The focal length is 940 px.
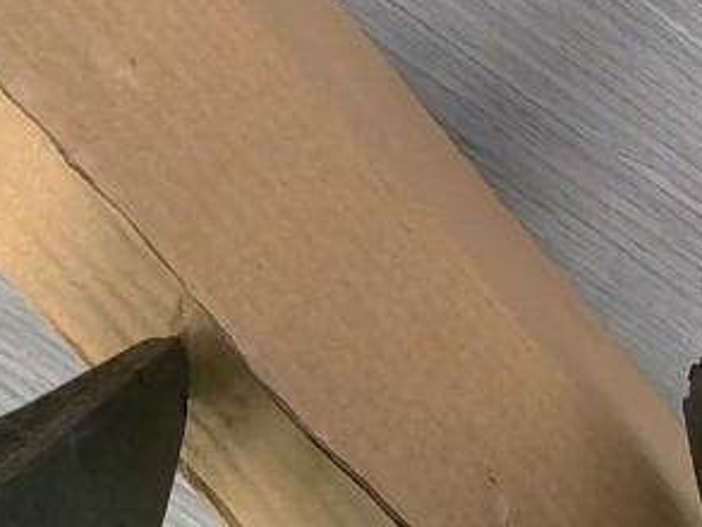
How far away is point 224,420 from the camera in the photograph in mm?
133

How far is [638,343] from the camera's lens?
0.778ft

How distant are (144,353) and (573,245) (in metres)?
0.134

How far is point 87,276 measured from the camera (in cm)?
13.7

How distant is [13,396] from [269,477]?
0.449ft

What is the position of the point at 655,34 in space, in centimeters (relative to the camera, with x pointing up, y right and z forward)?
(5.9, 7.8, 23.3)

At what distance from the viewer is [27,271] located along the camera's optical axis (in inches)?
5.54

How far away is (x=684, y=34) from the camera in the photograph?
0.763ft

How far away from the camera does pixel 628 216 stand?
23.6 cm

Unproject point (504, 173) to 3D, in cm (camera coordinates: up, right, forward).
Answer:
(2.3, 3.9, 23.7)

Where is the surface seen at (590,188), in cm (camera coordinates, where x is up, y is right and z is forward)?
(1.9, 6.1, 23.6)

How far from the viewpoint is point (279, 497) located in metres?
0.131

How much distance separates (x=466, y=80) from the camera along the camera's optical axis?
0.236 meters

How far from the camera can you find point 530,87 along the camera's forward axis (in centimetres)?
23.6

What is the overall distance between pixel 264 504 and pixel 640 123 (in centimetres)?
15.0
